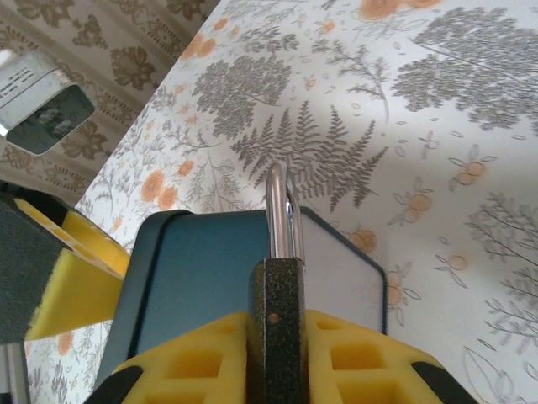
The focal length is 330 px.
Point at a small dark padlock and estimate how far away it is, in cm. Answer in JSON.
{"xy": [277, 336], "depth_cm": 6.6}
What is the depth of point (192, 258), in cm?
12.9
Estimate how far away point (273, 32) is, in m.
0.369
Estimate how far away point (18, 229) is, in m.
0.119
